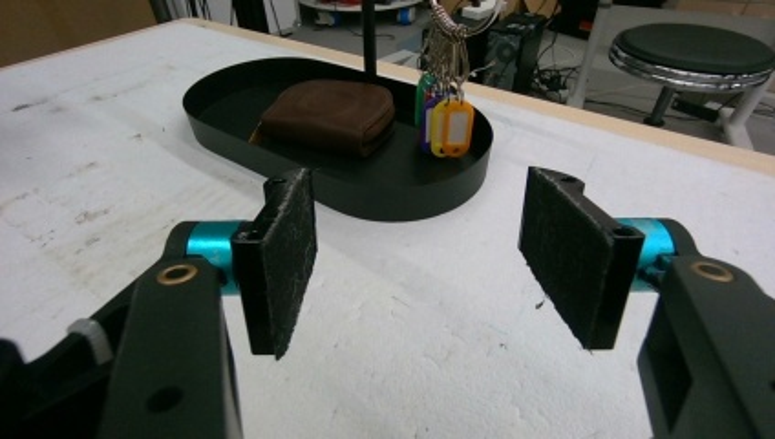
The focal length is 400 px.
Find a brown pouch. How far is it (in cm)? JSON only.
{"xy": [329, 114], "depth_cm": 33.6}
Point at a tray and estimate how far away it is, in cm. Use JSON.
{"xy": [403, 192], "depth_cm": 25.7}
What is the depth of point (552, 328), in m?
0.21
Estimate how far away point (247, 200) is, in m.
0.30
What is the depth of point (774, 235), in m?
0.26
